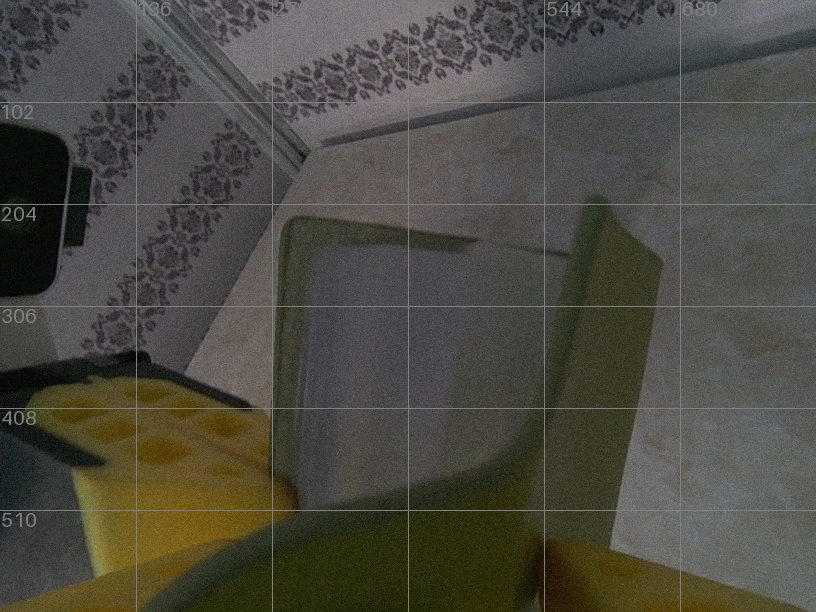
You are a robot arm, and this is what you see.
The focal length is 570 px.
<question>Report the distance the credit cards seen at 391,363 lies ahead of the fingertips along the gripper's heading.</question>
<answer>The approach depth from the fingertips to the credit cards seen at 391,363 is about 1.7 centimetres.</answer>
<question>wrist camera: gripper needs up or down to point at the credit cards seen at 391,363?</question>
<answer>Pointing the TCP at the credit cards seen at 391,363 means moving it in the image up.</answer>
